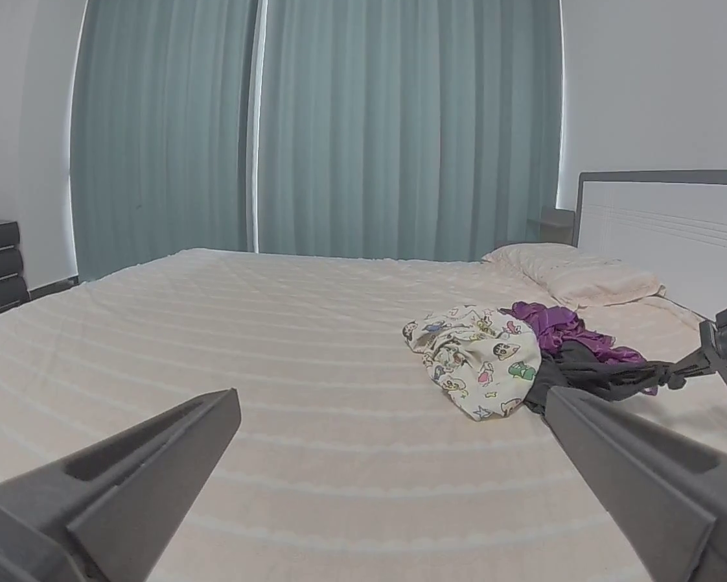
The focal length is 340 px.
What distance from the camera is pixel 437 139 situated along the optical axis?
169.9cm

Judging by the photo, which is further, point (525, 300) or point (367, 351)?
point (525, 300)

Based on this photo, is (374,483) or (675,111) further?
(675,111)

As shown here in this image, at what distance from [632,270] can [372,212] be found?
1328mm

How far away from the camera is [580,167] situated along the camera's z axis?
144.4cm

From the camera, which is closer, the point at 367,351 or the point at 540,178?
the point at 367,351

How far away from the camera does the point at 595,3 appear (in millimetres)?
1014

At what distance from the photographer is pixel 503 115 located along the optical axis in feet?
5.38

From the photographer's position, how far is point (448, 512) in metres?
0.36

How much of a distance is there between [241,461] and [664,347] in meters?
0.93

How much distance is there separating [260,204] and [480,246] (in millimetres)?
1323

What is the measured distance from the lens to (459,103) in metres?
1.62

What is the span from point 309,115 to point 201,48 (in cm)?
86.9

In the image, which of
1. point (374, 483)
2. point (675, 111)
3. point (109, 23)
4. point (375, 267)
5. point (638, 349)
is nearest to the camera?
point (374, 483)

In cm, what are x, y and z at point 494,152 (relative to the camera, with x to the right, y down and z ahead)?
(74.4, -77.2, 170.5)

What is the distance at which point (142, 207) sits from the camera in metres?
2.00

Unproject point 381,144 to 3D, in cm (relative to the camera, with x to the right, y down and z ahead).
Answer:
(9.5, -80.4, 173.7)

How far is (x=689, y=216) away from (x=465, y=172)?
3.890 feet

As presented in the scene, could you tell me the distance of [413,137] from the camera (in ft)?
5.61

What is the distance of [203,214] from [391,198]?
116.8cm

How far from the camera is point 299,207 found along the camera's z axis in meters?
1.90

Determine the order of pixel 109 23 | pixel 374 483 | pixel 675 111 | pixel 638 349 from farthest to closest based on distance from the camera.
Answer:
pixel 109 23
pixel 675 111
pixel 638 349
pixel 374 483

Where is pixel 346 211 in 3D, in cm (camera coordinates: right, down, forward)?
(-10.1, -45.0, 187.6)
